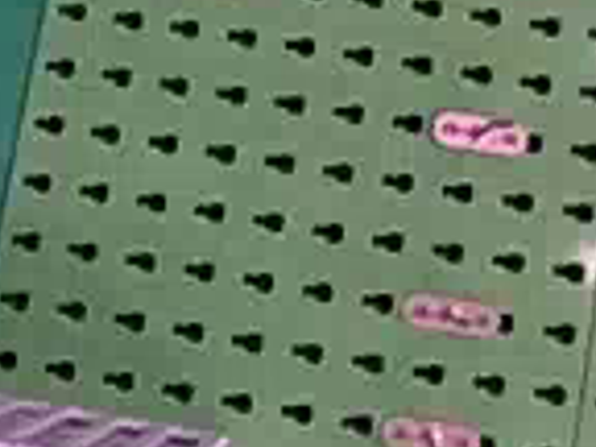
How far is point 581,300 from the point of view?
71.2 cm

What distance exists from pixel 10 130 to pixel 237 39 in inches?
8.02

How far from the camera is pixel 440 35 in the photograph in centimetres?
73.3

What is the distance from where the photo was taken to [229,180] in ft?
2.453

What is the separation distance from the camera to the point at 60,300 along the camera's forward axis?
29.87 inches

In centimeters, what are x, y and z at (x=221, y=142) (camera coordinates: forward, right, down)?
(74.9, -6.2, -6.8)

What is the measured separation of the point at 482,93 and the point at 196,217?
0.258 metres

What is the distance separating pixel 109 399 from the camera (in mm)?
751

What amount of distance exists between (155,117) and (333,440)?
11.97 inches

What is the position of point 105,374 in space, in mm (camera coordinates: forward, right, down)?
(752, -156, 123)

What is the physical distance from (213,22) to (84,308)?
265 millimetres

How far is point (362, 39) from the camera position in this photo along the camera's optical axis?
0.740m

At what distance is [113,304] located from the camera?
2.473 ft

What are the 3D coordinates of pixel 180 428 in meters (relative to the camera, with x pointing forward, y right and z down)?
(0.732, -0.093, 0.163)

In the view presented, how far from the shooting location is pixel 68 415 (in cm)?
71.1

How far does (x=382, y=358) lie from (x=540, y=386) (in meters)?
0.131

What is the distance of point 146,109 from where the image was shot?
75.8 centimetres
